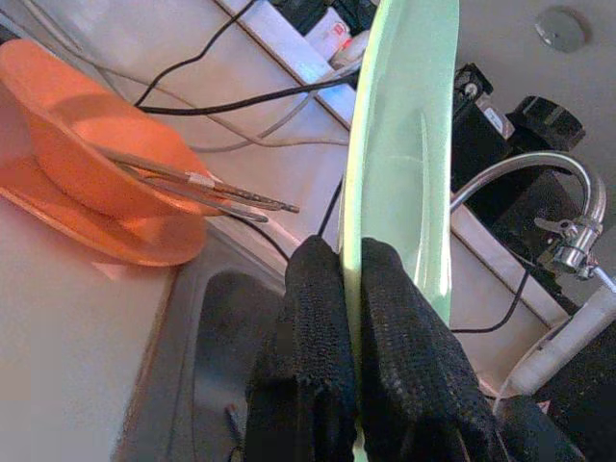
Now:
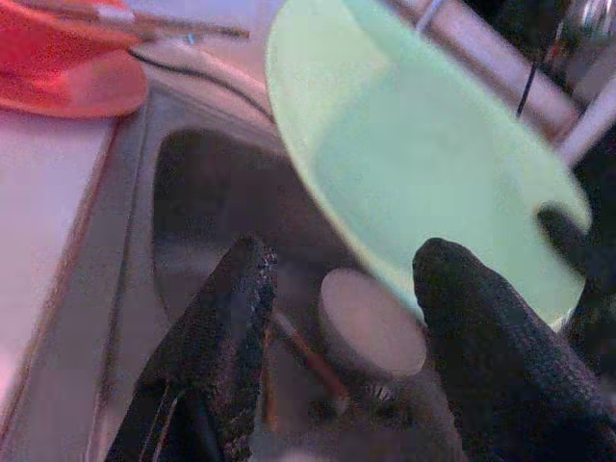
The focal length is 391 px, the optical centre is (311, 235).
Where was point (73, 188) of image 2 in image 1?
[140, 329]
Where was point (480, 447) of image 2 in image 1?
on the gripper
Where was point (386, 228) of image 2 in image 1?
hidden
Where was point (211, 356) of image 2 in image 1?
on the gripper
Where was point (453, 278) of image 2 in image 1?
on the gripper
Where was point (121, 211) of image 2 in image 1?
[173, 358]
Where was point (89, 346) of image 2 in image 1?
out of view
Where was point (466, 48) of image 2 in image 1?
[471, 243]
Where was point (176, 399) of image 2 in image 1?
on the gripper
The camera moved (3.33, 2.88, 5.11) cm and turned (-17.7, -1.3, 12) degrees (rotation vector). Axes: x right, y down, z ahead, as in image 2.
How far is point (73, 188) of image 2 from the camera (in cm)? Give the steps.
In image 1: (140, 329)
Lens distortion: small
With the camera's turn undone = (140, 329) rotated by (17.7, 1.3, -12) degrees = (166, 238)
Parallax in x = 166 − 73 = 93 px
Pixels from centre = 166 − 311 = -145 px
Depth = (focal length × move right − pixels from centre × move ahead) ÷ parallax = (391 × 3.33 − (-145) × 5.11) ÷ 93 = (1302.03 − (-740.95)) ÷ 93 = 2042.98 ÷ 93 = 22.0 cm
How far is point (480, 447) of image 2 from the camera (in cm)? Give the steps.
In image 1: it moves with the camera, so can't triangulate
Depth ≈ 6.7 cm
